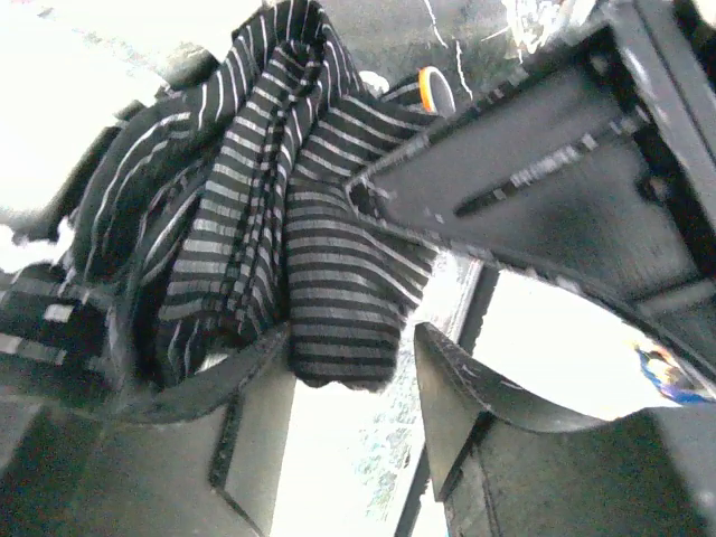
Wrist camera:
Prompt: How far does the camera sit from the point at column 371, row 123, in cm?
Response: 12.7 centimetres

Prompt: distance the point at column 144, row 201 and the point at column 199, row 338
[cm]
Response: 4.0 centimetres

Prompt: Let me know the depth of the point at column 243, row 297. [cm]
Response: 12.7 centimetres

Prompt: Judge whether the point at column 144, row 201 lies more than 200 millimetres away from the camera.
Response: No

